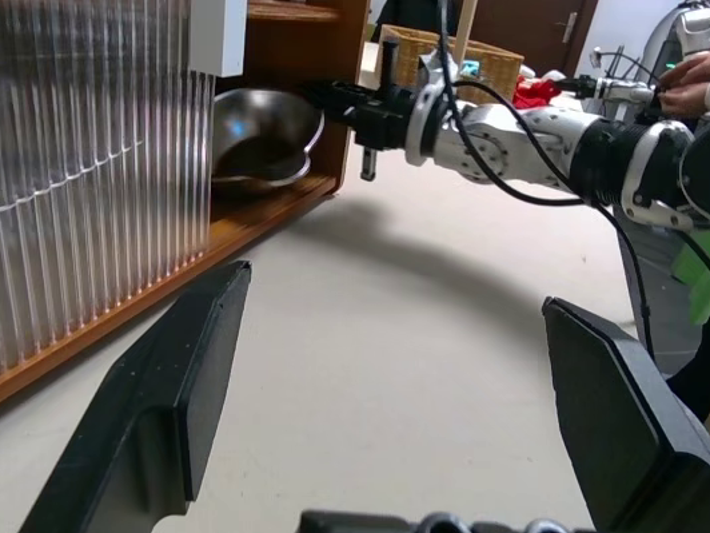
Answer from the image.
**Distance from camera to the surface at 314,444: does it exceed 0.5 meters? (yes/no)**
No

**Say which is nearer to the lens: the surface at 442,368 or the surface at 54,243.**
The surface at 54,243

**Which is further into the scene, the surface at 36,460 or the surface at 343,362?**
The surface at 343,362

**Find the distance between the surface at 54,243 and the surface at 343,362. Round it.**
0.15 meters

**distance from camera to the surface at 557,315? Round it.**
0.11 meters

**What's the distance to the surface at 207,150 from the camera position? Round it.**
0.28 meters

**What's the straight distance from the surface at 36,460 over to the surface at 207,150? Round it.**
0.16 meters

